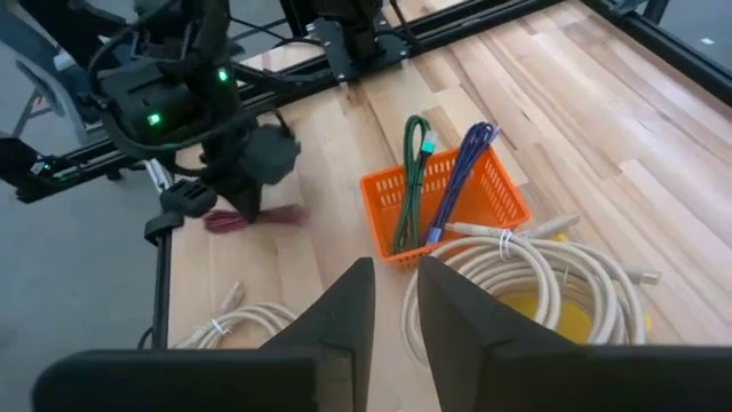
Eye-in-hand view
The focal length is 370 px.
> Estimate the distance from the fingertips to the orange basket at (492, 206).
35 centimeters.
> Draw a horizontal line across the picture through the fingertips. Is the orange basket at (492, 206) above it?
Yes.
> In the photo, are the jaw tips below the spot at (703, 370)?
No.
